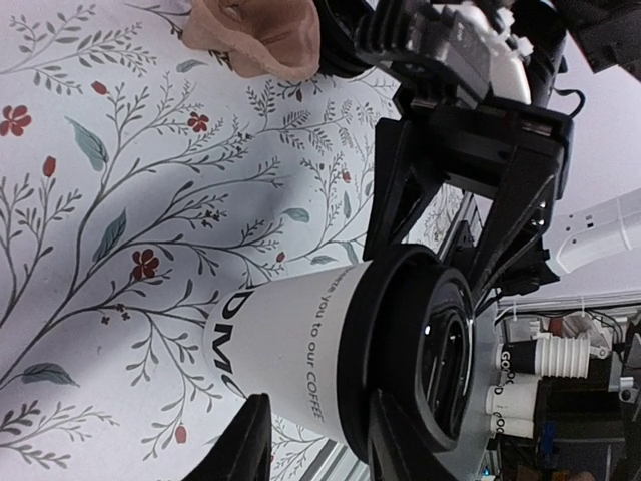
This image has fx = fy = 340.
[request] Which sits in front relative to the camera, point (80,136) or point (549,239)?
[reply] point (80,136)
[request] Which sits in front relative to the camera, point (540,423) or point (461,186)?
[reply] point (461,186)
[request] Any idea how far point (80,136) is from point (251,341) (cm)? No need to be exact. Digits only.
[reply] 12
